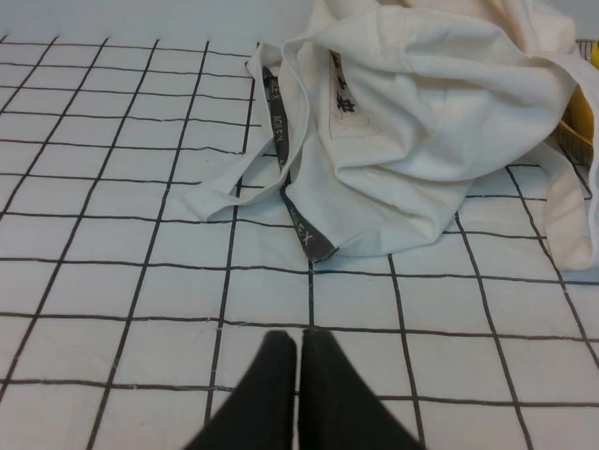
- depth at the surface at (289, 207): 13.6 inches
- measured distance the surface at (102, 243) to the grey label strip at (311, 237): 4.7 inches
- lens-to-surface at (34, 287) distance: 11.6 inches
- the grey label strip at (311, 237) range from camera: 12.5 inches
